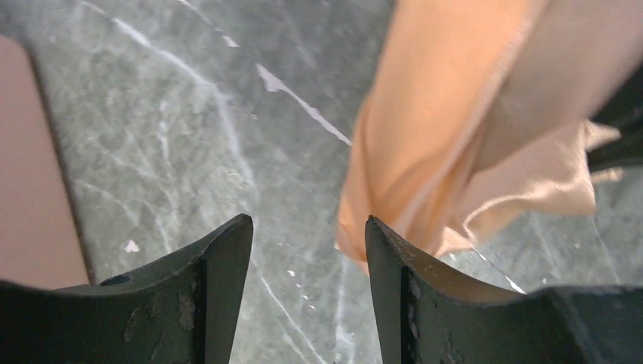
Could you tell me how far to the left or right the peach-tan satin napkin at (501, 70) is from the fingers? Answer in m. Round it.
0.11 metres right

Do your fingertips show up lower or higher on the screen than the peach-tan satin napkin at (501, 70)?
lower

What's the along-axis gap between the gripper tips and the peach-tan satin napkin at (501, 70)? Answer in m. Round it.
0.08 metres

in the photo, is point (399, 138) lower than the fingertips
no

